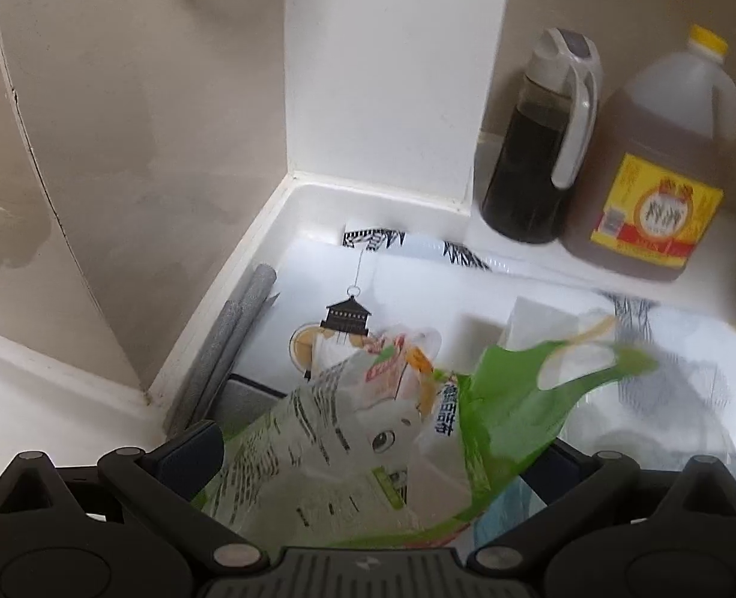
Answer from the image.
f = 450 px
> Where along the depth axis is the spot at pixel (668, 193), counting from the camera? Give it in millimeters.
297 millimeters
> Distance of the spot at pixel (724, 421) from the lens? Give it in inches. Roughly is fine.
10 inches
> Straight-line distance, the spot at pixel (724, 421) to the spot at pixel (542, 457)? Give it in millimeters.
254 millimeters
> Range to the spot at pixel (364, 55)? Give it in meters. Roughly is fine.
0.26 meters
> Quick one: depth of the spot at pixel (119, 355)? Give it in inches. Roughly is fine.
7 inches
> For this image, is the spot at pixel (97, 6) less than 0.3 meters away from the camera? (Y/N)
Y
